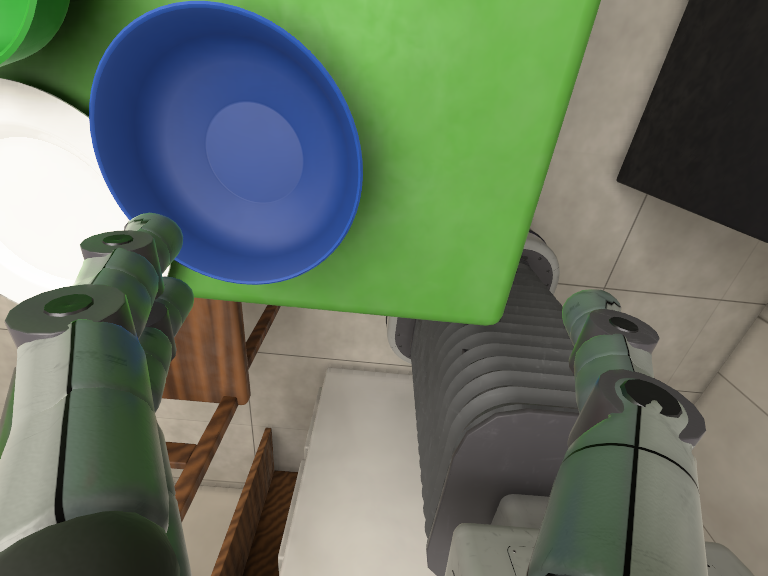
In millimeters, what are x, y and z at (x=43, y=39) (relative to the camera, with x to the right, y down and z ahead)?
(-259, -189, 275)

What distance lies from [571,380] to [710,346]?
1366 millimetres

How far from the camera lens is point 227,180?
1.204ft

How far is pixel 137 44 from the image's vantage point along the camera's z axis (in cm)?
26.8

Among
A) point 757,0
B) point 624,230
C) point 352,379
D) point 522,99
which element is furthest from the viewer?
point 352,379

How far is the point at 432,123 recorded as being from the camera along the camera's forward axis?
13.58 inches

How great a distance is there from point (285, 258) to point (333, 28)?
0.684 feet

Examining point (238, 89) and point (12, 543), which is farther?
point (238, 89)

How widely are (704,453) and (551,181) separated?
1.379 metres

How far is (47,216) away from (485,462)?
2.026 ft

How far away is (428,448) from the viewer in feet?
2.380

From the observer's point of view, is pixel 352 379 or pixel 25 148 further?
pixel 352 379

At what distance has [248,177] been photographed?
36.5 cm

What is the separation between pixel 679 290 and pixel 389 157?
145.9cm

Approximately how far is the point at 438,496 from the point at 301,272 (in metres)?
0.494

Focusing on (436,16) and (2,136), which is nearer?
(436,16)

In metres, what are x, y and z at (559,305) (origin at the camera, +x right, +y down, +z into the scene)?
(0.374, 0.037, 0.771)

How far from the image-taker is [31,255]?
1.356ft

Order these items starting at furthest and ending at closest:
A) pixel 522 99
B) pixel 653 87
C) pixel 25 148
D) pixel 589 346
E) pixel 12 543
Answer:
1. pixel 653 87
2. pixel 25 148
3. pixel 522 99
4. pixel 589 346
5. pixel 12 543

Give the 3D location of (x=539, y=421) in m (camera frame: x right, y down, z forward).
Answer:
(0.206, 0.177, 0.478)

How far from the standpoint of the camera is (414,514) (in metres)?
1.029

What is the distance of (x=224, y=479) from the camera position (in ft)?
6.289

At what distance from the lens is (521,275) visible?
2.912ft
